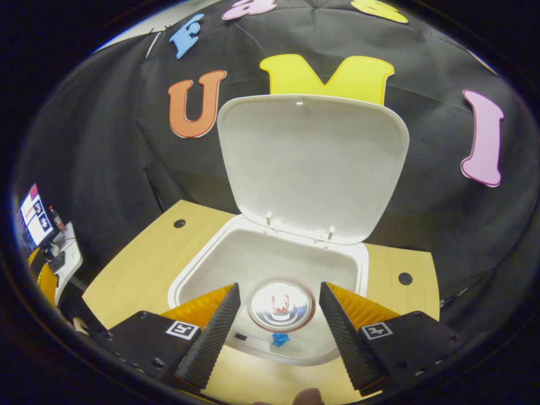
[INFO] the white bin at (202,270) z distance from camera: 19.5 cm.
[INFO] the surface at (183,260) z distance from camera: 49.8 cm.
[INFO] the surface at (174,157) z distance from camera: 68.8 cm.
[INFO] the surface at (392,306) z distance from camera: 31.6 cm.
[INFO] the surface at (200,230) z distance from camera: 61.9 cm.
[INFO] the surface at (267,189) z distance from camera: 21.1 cm.
